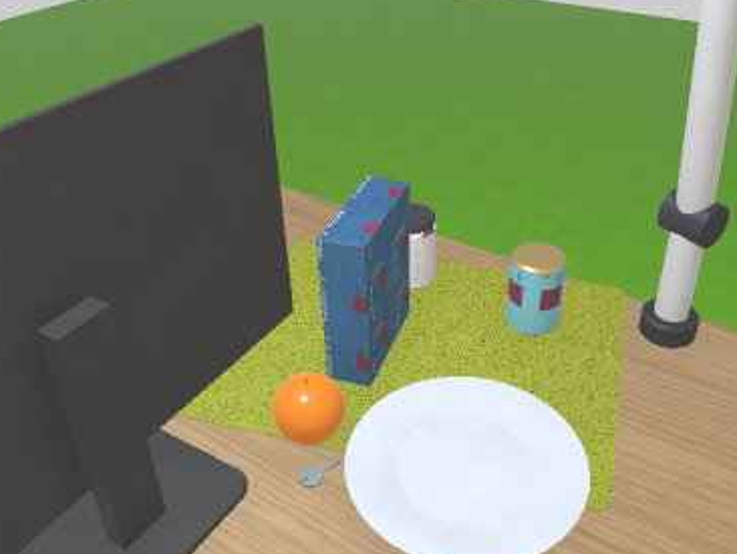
[INFO] distance from camera to the box @ (365, 279): 864 mm
[INFO] real distance the can @ (536, 289) to the box @ (365, 279): 254 mm
[INFO] farther target (the surface at (548, 309), the plate @ (468, 472)): The surface at (548, 309)
[INFO] more distant of the monitor @ (3, 371) / the can @ (536, 289): The can
